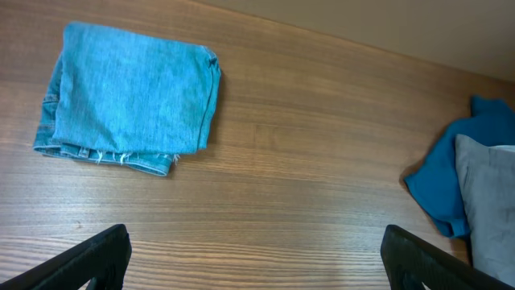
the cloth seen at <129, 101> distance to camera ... 42 centimetres
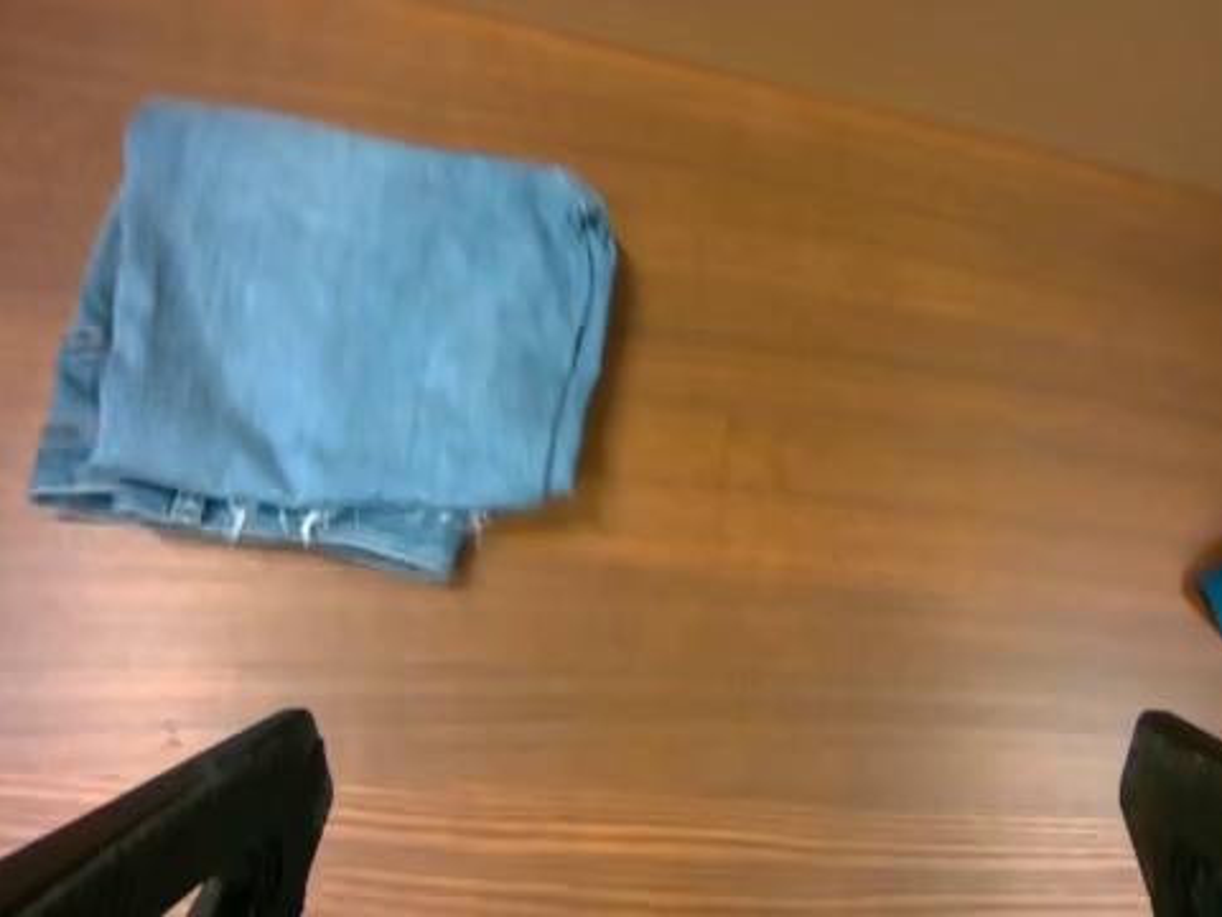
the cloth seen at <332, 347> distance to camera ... 42 centimetres
